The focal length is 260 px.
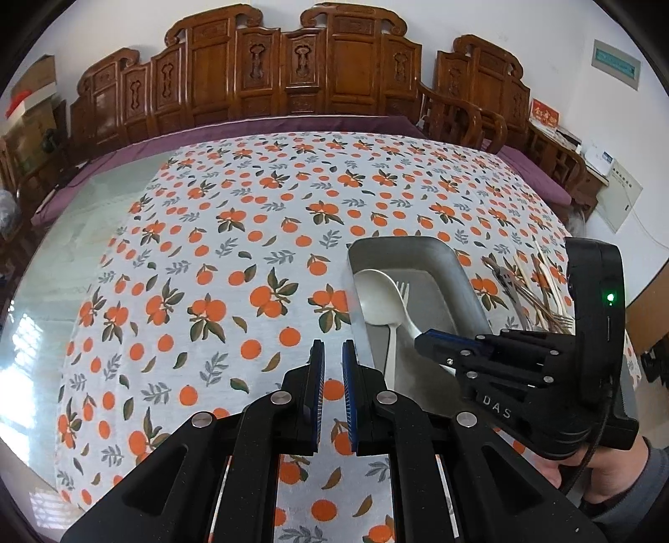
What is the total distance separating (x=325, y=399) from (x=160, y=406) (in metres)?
0.164

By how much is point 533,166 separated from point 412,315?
138.0 centimetres

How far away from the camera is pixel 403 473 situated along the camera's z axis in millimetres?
49

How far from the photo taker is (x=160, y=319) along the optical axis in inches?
9.65

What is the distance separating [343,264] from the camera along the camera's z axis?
0.311m

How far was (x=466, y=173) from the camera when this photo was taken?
0.518m

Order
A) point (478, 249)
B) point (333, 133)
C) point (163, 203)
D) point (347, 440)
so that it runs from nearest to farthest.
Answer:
1. point (347, 440)
2. point (478, 249)
3. point (163, 203)
4. point (333, 133)

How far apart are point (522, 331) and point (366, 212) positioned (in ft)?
0.908

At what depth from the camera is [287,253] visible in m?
0.316

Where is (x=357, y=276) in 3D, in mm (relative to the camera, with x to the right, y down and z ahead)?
(24, -7, 258)

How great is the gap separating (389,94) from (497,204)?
3.160 ft

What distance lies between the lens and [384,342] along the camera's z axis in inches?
9.68

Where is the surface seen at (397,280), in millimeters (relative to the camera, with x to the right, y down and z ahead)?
(74, -4, 295)

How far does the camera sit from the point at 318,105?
3.363 ft

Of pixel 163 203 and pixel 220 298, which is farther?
pixel 163 203

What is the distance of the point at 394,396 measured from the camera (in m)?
0.080

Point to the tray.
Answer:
[452, 267]

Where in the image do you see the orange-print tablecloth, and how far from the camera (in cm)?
[251,251], 31.5 cm

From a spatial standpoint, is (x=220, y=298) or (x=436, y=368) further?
(x=220, y=298)
